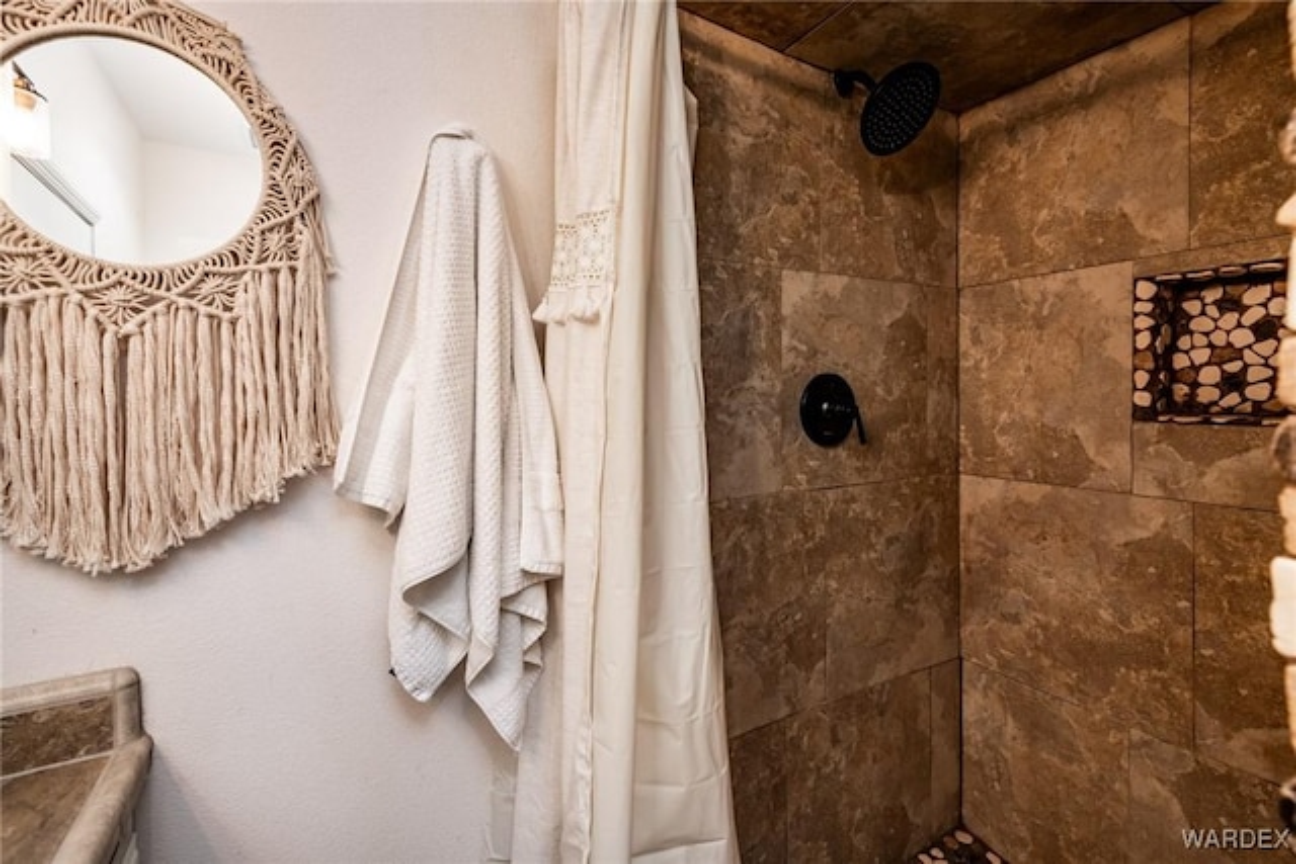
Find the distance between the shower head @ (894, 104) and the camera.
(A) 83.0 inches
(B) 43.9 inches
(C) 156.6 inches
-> B
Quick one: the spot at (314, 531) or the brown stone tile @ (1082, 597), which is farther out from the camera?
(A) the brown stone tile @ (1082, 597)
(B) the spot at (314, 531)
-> A
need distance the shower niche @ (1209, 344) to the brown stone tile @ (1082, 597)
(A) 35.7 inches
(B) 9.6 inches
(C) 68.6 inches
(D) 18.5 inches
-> D
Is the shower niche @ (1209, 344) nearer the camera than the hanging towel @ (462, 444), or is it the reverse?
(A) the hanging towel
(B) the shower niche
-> A
